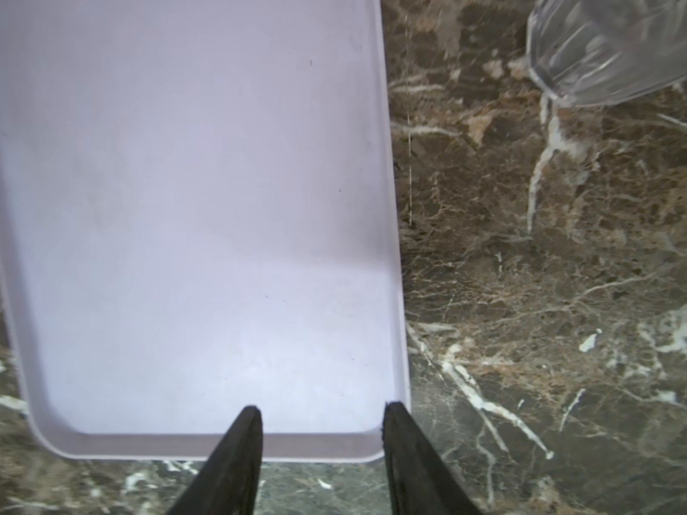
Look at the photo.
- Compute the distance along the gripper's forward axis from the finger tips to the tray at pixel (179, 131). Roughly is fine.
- 5 inches ahead.
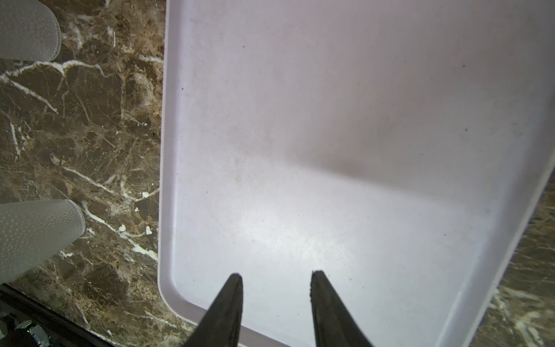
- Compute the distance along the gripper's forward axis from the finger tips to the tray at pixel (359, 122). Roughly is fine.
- 3 inches ahead.
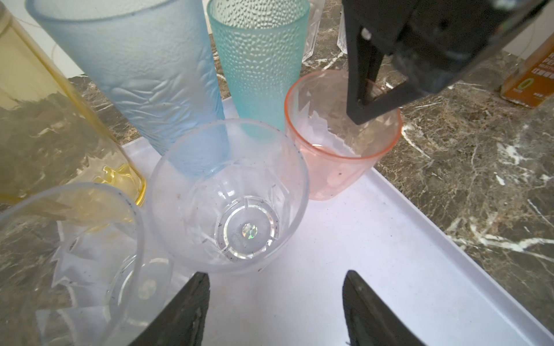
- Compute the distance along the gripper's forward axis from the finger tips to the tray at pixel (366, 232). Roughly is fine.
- 3 inches ahead.
